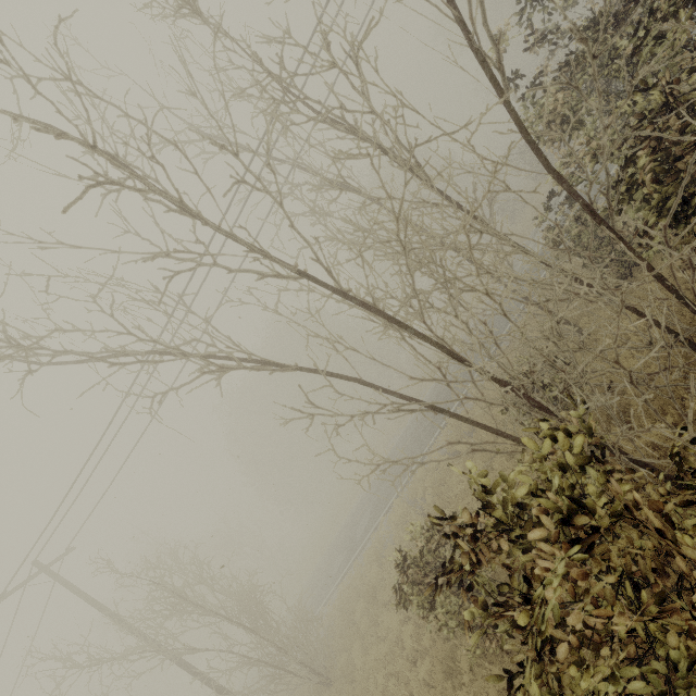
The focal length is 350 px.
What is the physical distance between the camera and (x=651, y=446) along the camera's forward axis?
241 inches

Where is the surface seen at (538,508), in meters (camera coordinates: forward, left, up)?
(2.86, -1.57, -1.32)

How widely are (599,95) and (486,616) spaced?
18.0 ft

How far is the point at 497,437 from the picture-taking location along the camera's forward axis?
11930mm

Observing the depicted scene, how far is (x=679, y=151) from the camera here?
4547mm

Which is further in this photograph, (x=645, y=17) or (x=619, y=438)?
(x=645, y=17)

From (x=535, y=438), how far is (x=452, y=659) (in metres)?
5.42

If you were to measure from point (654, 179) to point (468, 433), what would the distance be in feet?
36.1

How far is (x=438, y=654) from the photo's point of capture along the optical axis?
748 cm

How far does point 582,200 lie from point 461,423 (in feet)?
38.4

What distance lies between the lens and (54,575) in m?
13.9

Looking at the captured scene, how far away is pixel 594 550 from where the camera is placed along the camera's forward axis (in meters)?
2.60

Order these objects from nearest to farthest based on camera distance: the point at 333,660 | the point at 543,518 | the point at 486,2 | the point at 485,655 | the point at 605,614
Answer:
the point at 605,614, the point at 543,518, the point at 485,655, the point at 333,660, the point at 486,2

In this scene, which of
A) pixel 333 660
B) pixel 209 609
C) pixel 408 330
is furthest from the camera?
pixel 333 660

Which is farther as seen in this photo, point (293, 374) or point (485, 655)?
point (293, 374)

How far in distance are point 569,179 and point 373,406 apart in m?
28.6

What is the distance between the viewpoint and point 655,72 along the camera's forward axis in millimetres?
5773

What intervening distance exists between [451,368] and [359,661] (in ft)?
48.3

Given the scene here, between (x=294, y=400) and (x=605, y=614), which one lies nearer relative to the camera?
(x=605, y=614)
